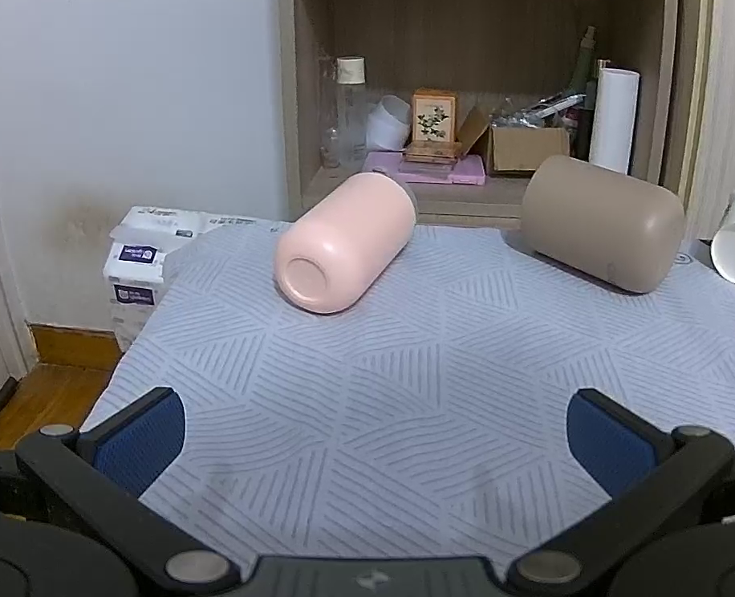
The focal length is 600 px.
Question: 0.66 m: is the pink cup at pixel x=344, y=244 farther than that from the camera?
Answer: No

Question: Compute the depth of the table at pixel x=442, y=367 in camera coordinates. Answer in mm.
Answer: 329 mm from the camera.

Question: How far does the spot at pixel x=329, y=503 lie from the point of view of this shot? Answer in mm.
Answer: Maybe 243 mm.

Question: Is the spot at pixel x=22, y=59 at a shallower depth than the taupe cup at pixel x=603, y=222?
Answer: No

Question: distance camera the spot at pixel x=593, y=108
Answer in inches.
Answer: Roughly 32 in.

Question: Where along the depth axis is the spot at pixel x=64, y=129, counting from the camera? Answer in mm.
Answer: Roughly 1152 mm from the viewpoint.

